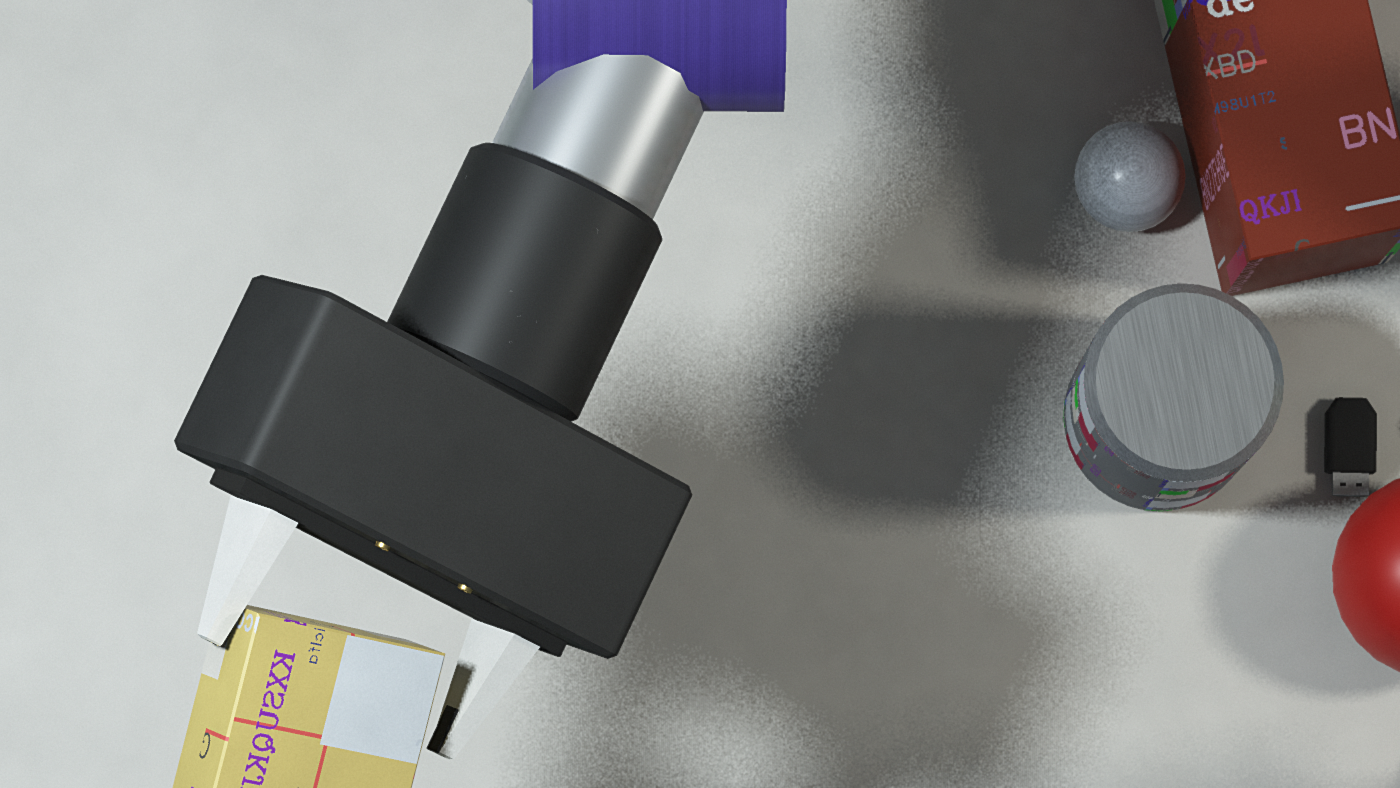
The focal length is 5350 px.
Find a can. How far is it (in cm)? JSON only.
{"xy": [1173, 397], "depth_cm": 197.2}
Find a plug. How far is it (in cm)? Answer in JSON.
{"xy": [1350, 445], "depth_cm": 207.1}
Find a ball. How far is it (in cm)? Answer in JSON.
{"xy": [1129, 176], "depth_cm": 205.2}
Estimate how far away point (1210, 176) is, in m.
2.050
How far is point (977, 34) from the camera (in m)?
2.102
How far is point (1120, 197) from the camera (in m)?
2.054
